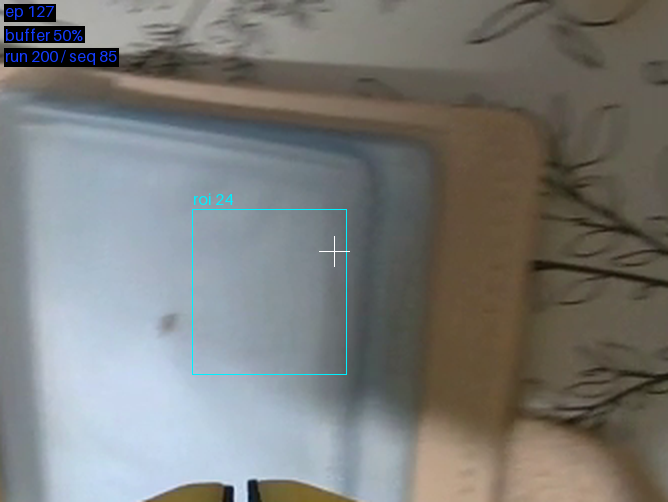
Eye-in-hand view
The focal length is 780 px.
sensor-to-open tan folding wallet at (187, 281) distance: 11 centimeters
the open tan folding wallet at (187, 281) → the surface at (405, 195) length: 3 centimeters
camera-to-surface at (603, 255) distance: 10 centimeters
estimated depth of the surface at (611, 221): 10 centimeters
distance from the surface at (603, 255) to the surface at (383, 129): 3 centimeters
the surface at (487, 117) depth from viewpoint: 10 centimeters
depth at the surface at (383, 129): 10 centimeters
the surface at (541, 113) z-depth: 10 centimeters
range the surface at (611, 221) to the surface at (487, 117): 2 centimeters
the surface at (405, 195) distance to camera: 10 centimeters
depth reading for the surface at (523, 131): 10 centimeters
